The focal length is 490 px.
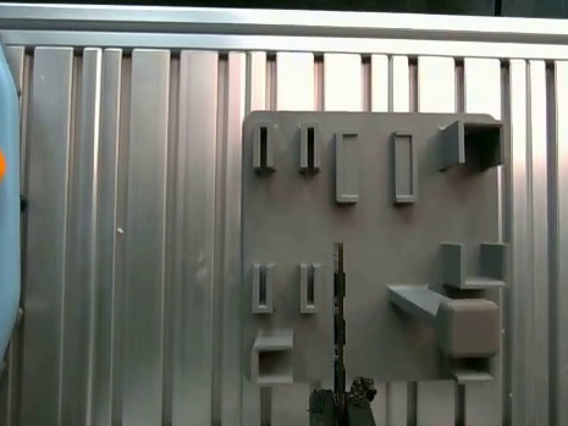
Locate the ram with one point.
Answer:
(340, 300)

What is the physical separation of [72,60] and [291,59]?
17.9 cm

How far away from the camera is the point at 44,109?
15.68 inches

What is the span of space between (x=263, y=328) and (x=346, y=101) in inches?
7.72

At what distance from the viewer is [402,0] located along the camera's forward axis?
3.996 ft

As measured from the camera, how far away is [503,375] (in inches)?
15.39

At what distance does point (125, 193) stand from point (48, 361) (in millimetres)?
147

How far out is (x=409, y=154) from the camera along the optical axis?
381 millimetres

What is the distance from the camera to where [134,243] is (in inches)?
15.54

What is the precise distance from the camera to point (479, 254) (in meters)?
0.384

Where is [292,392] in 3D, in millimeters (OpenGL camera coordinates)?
(7, -144, -390)

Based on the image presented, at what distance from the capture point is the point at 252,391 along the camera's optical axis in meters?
0.391

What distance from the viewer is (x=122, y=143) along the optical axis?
398 mm

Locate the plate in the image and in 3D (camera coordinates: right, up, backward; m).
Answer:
[370, 143], at (0.070, 0.056, -0.389)

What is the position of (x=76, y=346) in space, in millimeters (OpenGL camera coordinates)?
(-165, -106, -392)

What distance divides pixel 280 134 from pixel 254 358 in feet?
0.567
